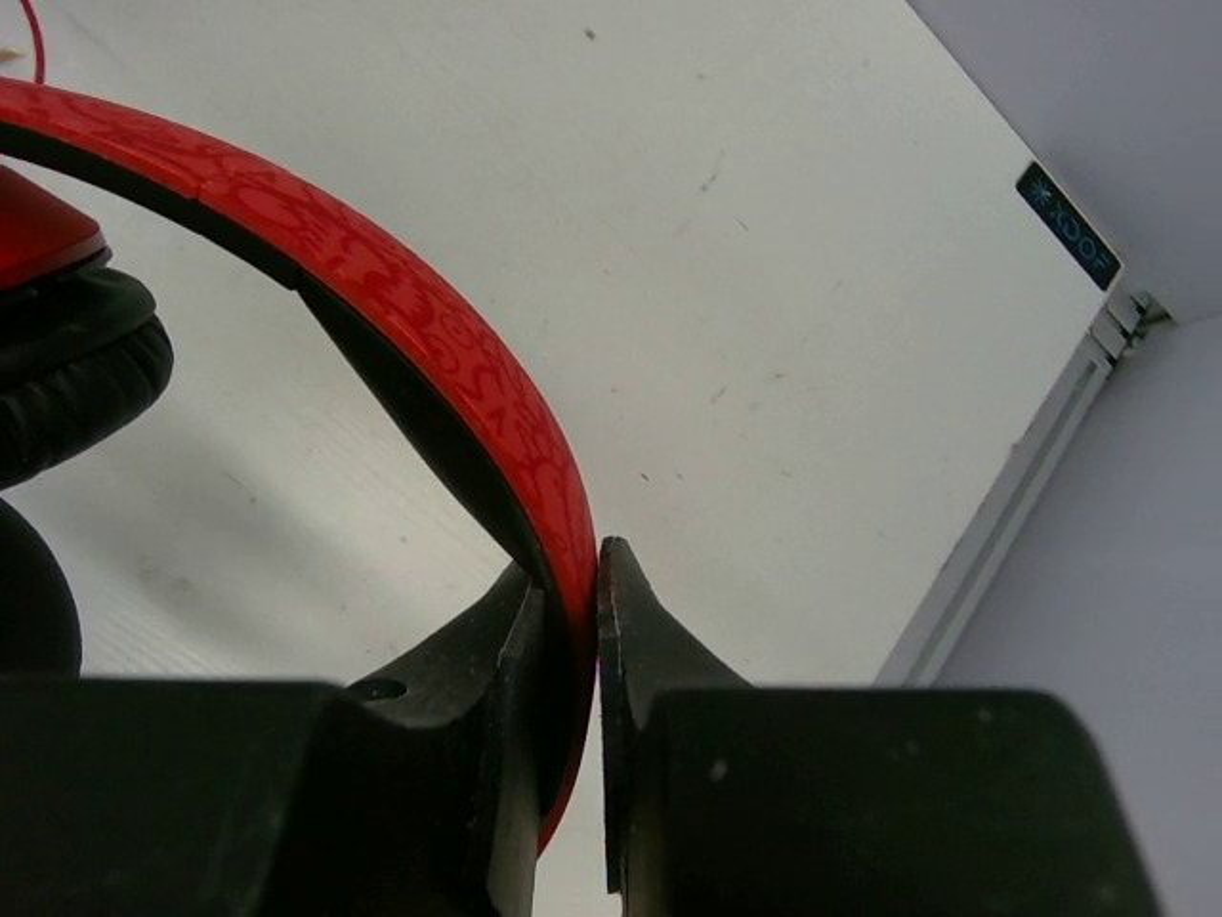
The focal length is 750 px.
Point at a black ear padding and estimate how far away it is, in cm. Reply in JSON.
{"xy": [86, 354], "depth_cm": 11.6}
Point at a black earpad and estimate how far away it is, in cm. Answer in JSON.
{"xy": [41, 629], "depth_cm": 16.8}
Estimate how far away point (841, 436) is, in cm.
47.1
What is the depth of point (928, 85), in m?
0.530
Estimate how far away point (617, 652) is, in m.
0.084
